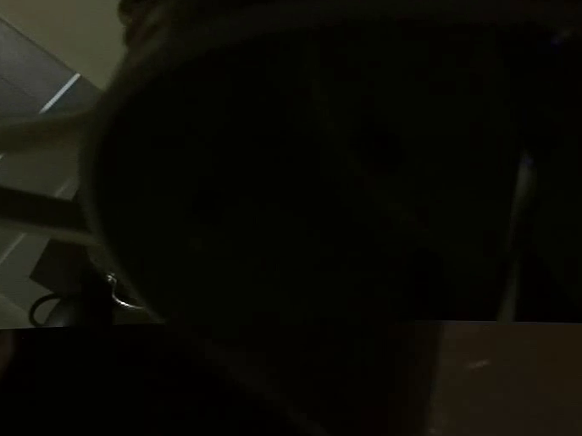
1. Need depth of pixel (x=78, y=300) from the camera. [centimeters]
118.2 centimeters
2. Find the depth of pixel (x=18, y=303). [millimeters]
1370 millimeters
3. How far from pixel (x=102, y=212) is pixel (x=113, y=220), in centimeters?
0.4 centimeters
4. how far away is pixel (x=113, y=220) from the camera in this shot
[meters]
0.130 meters
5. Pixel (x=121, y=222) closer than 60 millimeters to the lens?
Nope
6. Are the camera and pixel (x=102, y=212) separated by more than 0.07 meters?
Yep
